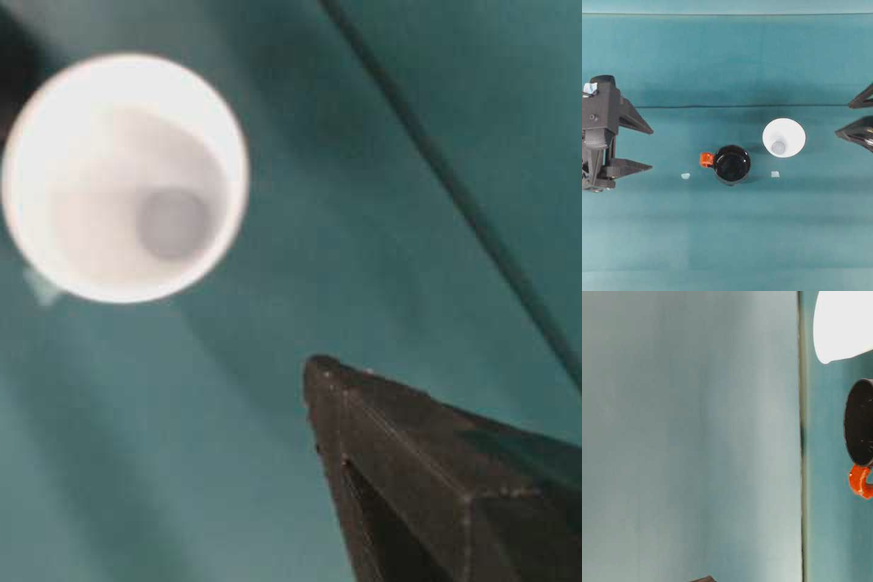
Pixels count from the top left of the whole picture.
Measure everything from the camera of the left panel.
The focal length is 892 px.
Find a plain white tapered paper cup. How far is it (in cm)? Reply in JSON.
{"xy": [124, 179], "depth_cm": 33.3}
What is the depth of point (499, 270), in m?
0.32
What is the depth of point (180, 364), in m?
0.34
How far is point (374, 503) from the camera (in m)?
0.11
